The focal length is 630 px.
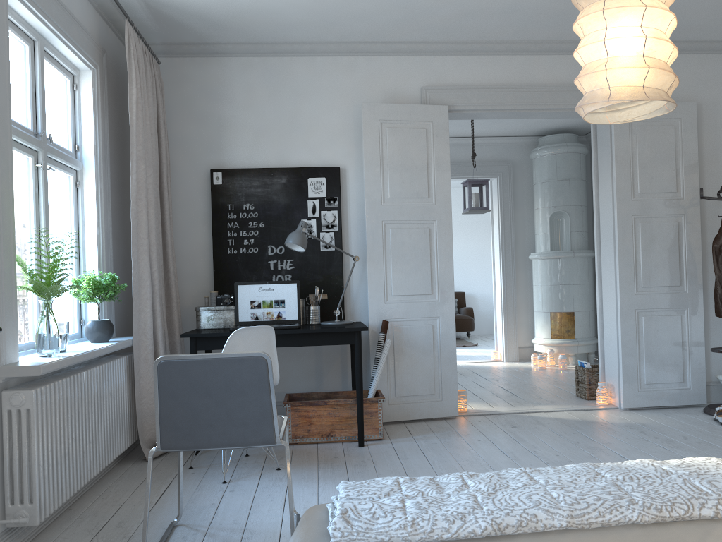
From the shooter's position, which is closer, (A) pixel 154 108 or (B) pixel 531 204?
(A) pixel 154 108

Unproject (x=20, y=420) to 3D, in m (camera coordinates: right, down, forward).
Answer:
(-1.38, 0.56, 2.53)

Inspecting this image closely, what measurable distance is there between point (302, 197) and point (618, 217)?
2.40 meters

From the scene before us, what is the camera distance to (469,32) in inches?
178

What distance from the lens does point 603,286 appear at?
505 cm

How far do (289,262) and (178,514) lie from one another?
222 centimetres

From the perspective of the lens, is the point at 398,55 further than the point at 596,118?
Yes

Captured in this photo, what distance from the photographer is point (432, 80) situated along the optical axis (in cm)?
475

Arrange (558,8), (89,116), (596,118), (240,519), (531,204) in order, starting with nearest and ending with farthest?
(596,118) < (240,519) < (89,116) < (558,8) < (531,204)

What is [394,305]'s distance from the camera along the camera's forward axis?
180 inches

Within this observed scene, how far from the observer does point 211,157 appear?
4633mm

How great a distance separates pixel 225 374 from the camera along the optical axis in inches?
89.5

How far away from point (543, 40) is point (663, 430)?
2.92 meters

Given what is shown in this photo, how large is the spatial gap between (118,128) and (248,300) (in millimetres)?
1438

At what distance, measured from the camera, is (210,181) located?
463cm

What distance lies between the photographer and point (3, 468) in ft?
8.16

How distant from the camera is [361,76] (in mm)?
4716

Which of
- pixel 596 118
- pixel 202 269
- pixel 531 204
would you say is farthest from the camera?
pixel 531 204

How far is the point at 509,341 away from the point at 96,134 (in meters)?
5.59

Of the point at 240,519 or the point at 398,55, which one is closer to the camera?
the point at 240,519

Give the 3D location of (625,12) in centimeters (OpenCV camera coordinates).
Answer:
(86, -88, 204)

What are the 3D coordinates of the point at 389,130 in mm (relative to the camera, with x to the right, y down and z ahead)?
(209, -1115, 4581)

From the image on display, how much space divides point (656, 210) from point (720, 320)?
1.02 metres
